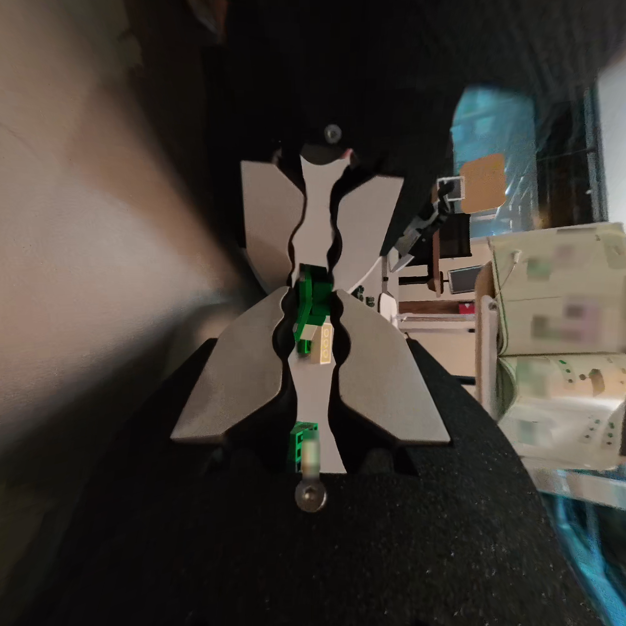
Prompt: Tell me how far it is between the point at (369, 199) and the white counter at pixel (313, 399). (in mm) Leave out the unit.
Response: 165

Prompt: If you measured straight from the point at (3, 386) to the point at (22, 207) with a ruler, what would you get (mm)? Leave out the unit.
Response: 47

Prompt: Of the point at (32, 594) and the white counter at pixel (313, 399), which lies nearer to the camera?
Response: point at (32, 594)

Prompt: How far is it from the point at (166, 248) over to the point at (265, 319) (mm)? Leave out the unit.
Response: 50

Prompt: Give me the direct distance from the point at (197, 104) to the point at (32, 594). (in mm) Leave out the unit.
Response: 180

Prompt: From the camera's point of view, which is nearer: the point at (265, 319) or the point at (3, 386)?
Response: point at (3, 386)

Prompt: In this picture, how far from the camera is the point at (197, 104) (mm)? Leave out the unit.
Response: 121

